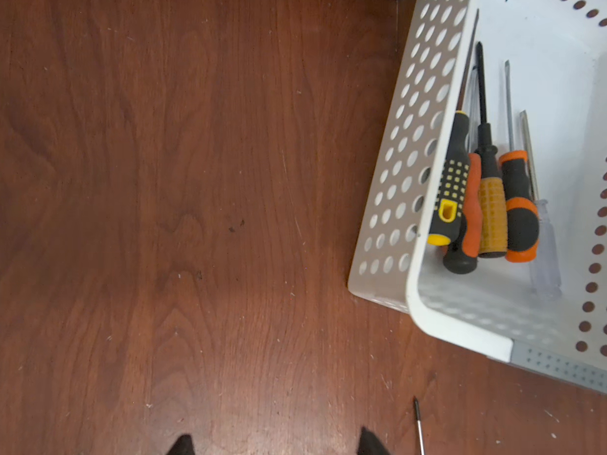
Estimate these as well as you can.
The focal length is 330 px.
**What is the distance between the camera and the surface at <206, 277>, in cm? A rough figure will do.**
About 20 centimeters.

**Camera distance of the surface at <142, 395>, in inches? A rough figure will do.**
About 7 inches.

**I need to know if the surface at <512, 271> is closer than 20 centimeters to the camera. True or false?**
False.

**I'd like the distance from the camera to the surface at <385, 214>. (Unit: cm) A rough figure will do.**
About 21 centimeters.

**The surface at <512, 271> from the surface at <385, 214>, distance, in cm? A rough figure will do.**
About 14 centimeters.

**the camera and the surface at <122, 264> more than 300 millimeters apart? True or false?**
False.

